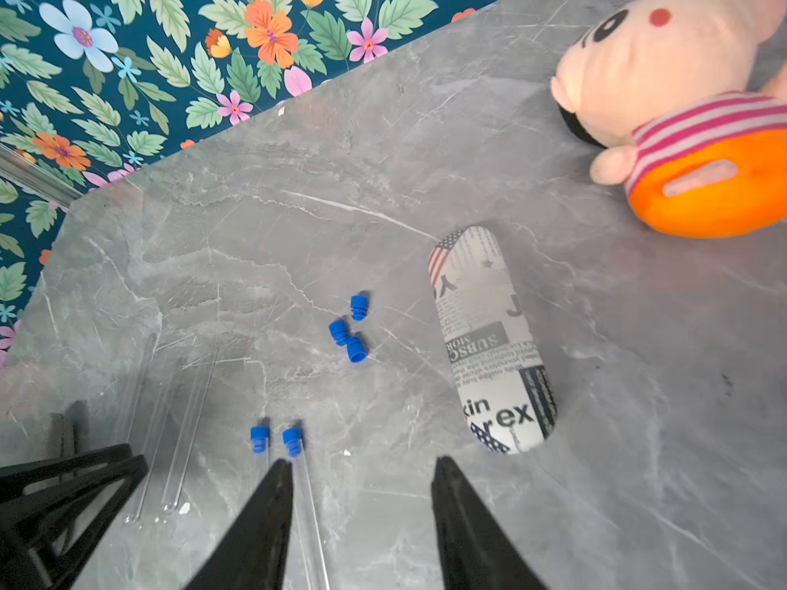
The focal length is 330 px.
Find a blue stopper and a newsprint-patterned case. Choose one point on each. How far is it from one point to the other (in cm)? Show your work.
Blue stopper: at (259, 439), depth ~ 29.8 cm
Newsprint-patterned case: at (494, 337), depth ~ 22.4 cm
Offset in the image plane ~ 20.4 cm
Depth offset = 29.8 - 22.4 = 7.4 cm
Total distance = sqrt(offset in the image plane**2 + depth offset**2) = sqrt(20.4**2 + 7.4**2) = 21.7 cm
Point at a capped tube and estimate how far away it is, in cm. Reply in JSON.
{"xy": [309, 510], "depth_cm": 26.8}
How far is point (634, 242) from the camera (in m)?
0.246
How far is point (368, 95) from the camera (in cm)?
44.3
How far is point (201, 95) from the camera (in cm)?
54.5
